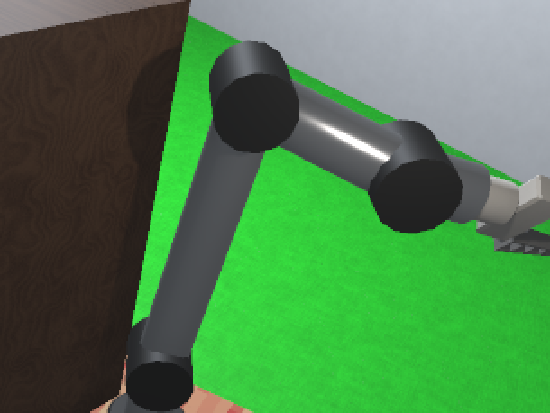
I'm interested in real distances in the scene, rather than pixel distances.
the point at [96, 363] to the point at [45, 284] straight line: 7.6 in
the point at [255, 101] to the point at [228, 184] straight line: 3.7 in
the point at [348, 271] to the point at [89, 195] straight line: 83.1 in
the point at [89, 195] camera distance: 33.0 in
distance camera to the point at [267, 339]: 96.5 in
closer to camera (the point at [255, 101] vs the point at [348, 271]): The point at [255, 101]
